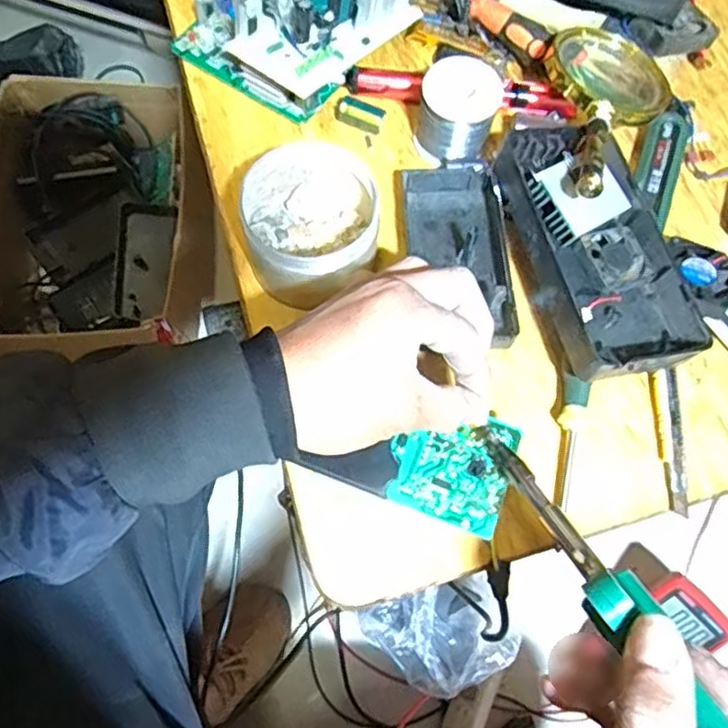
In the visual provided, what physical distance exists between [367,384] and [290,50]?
28.2 cm

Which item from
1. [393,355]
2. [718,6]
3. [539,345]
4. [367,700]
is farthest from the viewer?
[367,700]

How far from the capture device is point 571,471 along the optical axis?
39.9 cm

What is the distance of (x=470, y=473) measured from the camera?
362mm

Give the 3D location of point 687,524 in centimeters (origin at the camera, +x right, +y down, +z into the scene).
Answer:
(45.3, 22.5, 93.3)

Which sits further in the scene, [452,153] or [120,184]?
[120,184]

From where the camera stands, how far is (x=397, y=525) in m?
0.393

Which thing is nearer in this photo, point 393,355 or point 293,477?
point 393,355

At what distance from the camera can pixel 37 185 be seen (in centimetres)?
92.4

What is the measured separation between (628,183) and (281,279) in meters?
0.233

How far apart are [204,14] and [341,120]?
0.135 metres

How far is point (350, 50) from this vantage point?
1.550ft

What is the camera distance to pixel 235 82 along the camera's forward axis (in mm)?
486

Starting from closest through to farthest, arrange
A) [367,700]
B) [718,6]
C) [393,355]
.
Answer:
[393,355] → [718,6] → [367,700]

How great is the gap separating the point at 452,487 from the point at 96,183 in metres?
0.794

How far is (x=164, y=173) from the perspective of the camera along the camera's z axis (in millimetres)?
960

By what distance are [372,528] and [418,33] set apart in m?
0.368

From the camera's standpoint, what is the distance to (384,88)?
1.592 ft

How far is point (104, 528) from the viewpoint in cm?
28.1

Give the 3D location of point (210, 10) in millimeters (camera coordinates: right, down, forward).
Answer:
(-115, -265, 498)

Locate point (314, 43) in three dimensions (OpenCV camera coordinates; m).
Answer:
(-0.035, -0.225, 0.467)
